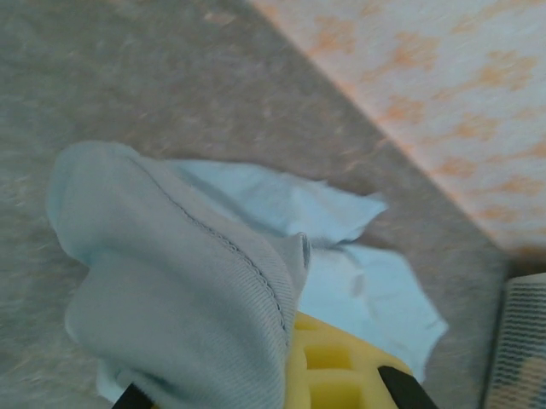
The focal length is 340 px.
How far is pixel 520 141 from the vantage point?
426 mm

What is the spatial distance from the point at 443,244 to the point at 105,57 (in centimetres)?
53.3

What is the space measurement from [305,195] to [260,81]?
0.14 m

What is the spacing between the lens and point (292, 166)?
39.6 cm

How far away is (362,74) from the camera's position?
1.417 ft

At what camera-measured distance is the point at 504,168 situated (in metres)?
0.48

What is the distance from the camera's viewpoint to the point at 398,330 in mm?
470

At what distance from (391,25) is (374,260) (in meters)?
0.28

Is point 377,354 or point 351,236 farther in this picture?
point 351,236

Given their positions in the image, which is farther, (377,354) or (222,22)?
(222,22)

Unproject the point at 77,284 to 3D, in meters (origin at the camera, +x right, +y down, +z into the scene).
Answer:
(-0.156, 0.064, 0.270)

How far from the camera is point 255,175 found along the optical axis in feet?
1.20

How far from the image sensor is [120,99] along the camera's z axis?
0.30 metres

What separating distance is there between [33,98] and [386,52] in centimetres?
36.1

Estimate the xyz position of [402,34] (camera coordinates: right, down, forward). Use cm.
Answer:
(14.6, -18.8, 36.5)

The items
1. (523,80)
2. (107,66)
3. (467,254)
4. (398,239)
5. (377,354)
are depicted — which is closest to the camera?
(377,354)

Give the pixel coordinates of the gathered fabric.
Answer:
(179, 281)

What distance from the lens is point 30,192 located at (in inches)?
10.20
